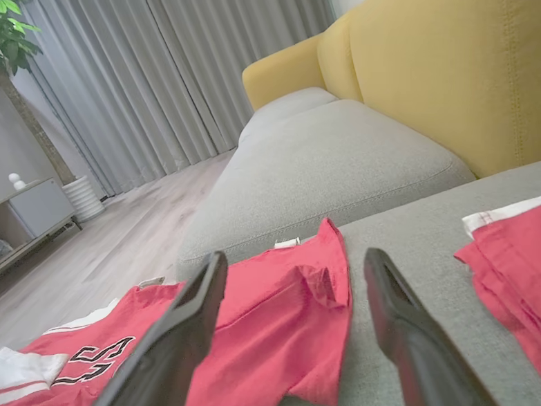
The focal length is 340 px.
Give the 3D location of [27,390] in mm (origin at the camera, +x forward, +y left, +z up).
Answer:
(282, 206, -159)

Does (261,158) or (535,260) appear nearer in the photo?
(535,260)

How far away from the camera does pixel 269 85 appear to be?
269.7 centimetres

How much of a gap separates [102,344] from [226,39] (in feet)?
11.369

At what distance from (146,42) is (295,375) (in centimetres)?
378.6

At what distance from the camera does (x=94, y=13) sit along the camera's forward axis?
3349 mm

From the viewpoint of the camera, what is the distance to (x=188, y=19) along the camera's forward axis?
3.324m

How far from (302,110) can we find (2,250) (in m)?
2.234

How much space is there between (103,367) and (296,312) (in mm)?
199

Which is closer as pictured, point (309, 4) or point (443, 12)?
point (443, 12)

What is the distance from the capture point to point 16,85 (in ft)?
10.936

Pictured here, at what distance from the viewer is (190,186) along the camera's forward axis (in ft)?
9.240

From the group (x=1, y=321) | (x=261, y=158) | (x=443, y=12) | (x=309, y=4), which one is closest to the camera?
(x=443, y=12)

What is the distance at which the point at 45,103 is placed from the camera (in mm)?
3622

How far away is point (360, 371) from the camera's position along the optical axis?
7.73 inches

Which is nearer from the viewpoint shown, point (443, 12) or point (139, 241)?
point (443, 12)

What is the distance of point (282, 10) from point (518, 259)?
11.634 ft

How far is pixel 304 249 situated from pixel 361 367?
17.9 centimetres

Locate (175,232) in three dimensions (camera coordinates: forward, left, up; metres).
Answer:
(1.882, 0.514, -0.165)

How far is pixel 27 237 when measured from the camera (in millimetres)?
2444

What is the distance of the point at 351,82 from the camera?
1.528 m

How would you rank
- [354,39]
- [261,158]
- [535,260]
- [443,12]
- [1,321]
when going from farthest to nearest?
[1,321] > [354,39] > [261,158] > [443,12] > [535,260]

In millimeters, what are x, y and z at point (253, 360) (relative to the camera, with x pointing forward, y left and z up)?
(211, 11, -101)
